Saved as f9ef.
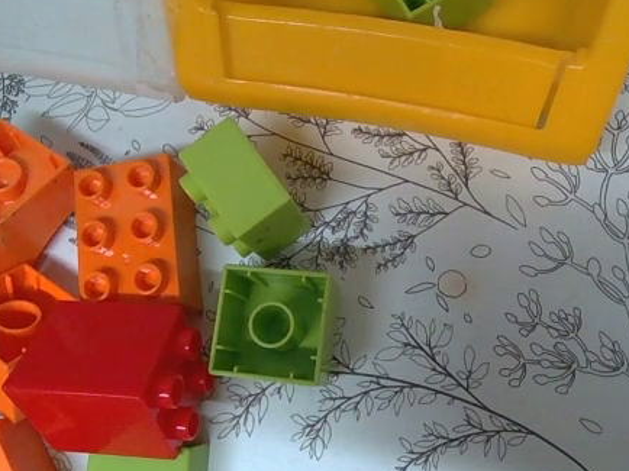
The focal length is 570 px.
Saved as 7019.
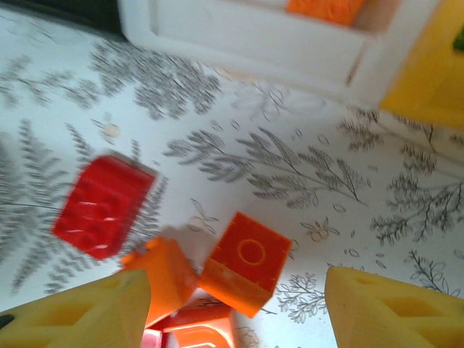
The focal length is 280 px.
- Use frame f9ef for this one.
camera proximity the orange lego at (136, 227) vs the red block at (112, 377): red block
